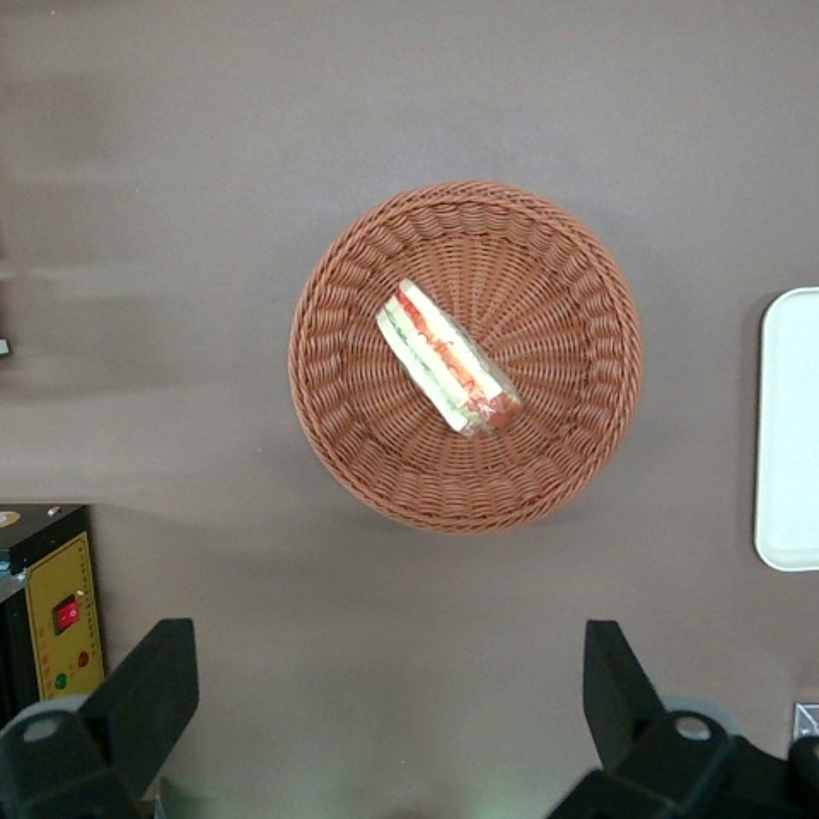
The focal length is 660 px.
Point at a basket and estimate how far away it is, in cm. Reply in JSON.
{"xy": [502, 260], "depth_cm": 57.1}
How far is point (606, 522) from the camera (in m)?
0.63
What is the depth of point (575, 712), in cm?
67.0
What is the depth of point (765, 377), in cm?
60.0
